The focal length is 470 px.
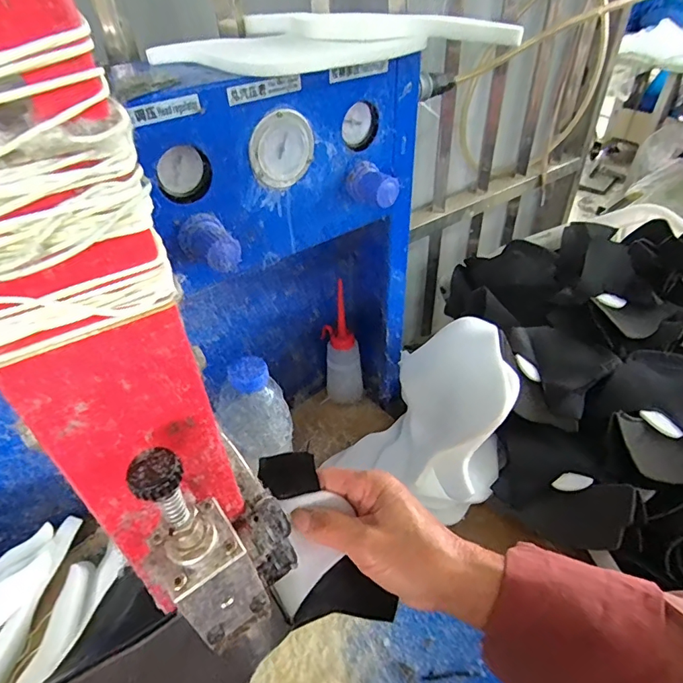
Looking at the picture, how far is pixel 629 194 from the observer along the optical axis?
2189 millimetres

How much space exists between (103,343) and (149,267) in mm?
30

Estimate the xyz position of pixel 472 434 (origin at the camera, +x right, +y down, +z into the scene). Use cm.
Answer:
(13.8, 9.8, 49.7)

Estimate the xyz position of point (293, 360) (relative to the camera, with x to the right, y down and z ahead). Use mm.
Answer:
(-68, 27, 671)

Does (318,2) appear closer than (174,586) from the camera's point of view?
No

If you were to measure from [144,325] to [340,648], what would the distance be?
41.7 cm

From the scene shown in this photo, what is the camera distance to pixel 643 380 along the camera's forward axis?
1.871 feet

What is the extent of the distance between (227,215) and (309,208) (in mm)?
80

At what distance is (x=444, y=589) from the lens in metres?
0.298

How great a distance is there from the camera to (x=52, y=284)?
136 millimetres

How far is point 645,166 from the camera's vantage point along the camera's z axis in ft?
7.282

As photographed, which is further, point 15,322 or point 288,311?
point 288,311

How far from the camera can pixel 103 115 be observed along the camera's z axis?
12.4 centimetres

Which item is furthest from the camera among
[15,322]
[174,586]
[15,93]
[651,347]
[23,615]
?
[651,347]

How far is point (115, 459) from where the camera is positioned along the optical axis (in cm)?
18.2

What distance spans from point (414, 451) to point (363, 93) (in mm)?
369

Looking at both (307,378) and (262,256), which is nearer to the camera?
(262,256)

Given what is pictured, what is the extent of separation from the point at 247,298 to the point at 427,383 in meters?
0.237

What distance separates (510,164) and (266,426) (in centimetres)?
63.8

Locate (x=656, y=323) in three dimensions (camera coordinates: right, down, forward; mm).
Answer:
(421, -25, 634)

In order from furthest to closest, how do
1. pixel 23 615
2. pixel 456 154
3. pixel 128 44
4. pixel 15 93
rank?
pixel 456 154
pixel 23 615
pixel 128 44
pixel 15 93

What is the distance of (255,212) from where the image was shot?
1.279 ft

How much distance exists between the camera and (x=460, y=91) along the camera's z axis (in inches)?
27.66
